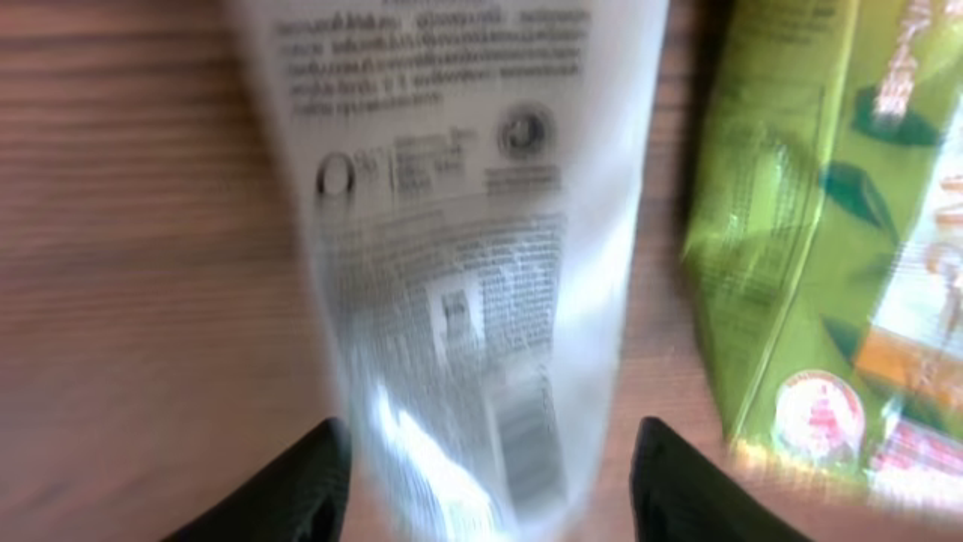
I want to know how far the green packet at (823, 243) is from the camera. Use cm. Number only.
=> 8.2
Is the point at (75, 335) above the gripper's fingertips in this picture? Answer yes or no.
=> Yes.
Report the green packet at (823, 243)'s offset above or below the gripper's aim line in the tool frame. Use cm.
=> 4.1 up
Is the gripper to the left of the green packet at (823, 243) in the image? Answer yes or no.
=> Yes.
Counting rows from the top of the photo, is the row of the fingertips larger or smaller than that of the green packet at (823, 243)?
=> Larger.
